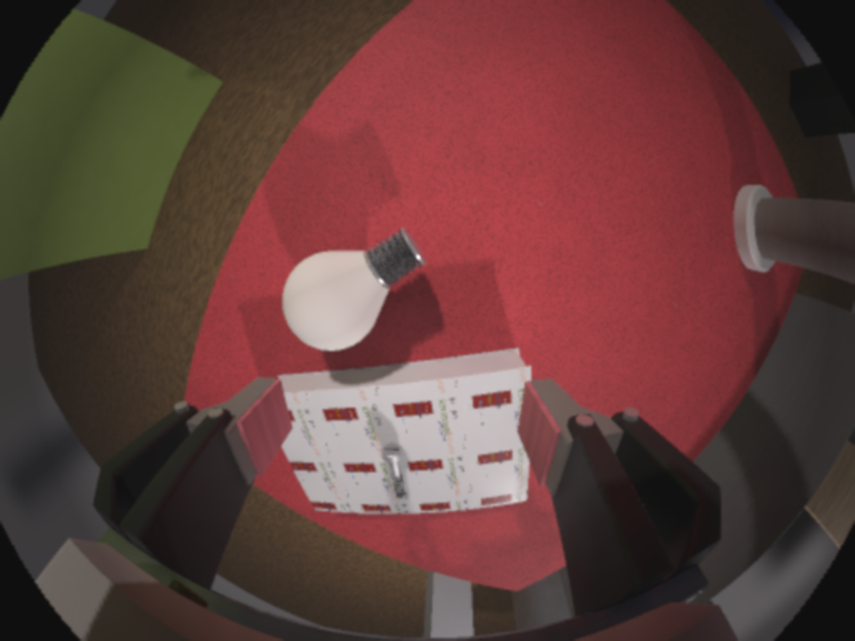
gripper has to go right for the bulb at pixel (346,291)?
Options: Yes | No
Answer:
No
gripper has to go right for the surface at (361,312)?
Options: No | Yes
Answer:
No
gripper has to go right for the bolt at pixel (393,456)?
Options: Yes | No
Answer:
No
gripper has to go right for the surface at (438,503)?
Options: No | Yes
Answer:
Yes
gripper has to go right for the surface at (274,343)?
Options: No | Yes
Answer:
No
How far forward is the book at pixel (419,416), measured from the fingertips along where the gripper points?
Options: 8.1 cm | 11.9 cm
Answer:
8.1 cm
